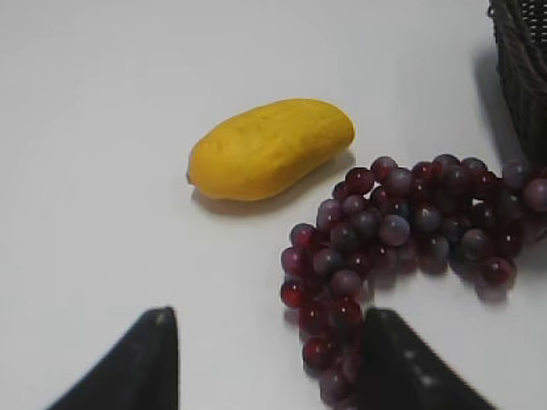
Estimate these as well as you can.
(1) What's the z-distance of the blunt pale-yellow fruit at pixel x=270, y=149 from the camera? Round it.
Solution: 42 cm from the camera.
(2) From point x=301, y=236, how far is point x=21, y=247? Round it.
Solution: approx 18 cm
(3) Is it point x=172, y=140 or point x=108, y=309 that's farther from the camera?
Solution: The farther one is point x=172, y=140.
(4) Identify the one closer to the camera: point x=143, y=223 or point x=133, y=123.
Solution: Point x=143, y=223 is in front.
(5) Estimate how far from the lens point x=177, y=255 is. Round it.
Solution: Its depth is about 42 cm.
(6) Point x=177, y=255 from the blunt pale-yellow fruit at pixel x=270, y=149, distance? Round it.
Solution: Straight line: 9 cm.
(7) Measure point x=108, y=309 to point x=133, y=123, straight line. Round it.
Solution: About 17 cm apart.
